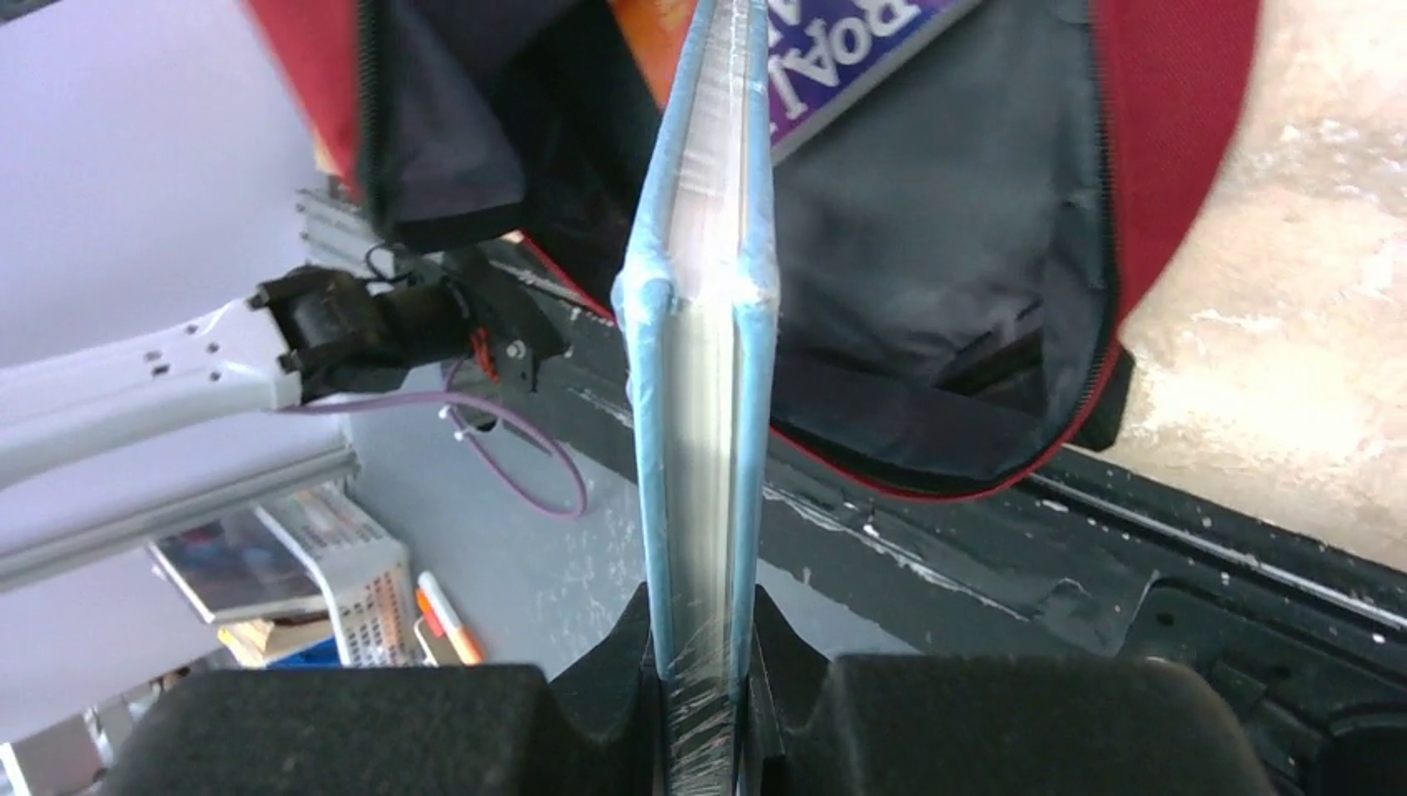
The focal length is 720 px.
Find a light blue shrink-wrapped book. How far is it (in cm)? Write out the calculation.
Position in the image: (699, 415)
Opposite edges: (629, 398), (770, 398)
Apparent size = 770 - 629 = 141 px
Physical size ~ 1.3 cm
Distance from the camera = focal length * physical size / apparent size = 720 * 1.3 / 141 = 6.6 cm
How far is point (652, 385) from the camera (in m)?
0.064
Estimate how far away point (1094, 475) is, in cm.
30.5
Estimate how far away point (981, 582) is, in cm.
35.1
